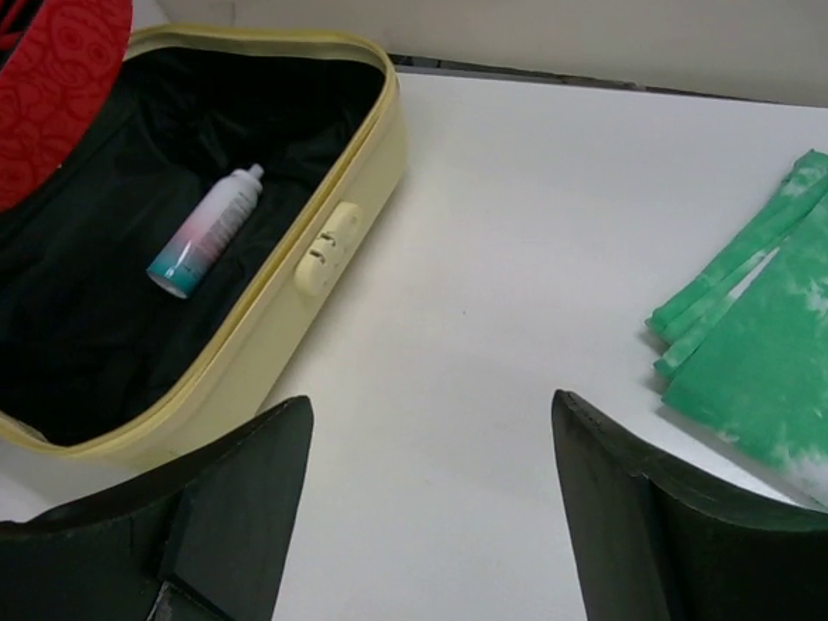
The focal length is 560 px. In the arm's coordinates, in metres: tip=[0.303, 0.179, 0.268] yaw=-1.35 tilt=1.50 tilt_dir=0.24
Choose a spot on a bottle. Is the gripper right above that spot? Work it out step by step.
Bottle: pixel (197, 246)
Going straight down, the gripper lands at: (527, 588)
Offset right in the image ~ -0.277 m
Offset up in the image ~ 0.297 m
Image right, in the arm's axes = (cos(yaw), sin(yaw)) = (cos(-1.35), sin(-1.35)) = (0.219, -0.976)
Image up, in the arm's axes = (-sin(yaw), cos(yaw)) = (0.976, 0.219)
Move = offset right * image right + offset up * image up = -0.277 * (0.219, -0.976) + 0.297 * (0.976, 0.219) = (0.229, 0.335) m
Target = tip + move = (0.303, 0.179) + (0.229, 0.335) = (0.532, 0.514) m
Distance to move = sqrt(0.229**2 + 0.335**2) = 0.406 m
Lined up (within 0.02 m)? 0.406 >= 0.02, so no
